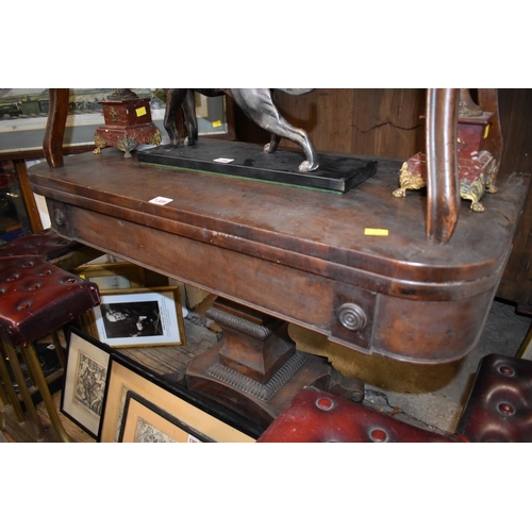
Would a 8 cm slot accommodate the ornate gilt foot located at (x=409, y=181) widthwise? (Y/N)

Y.

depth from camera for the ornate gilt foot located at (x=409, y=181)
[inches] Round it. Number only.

45

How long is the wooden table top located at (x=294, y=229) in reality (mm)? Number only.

818

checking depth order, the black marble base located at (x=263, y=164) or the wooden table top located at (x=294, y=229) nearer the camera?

wooden table top

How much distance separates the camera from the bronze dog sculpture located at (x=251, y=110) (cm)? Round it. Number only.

125

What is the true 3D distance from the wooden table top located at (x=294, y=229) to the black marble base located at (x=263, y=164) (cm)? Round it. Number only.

30

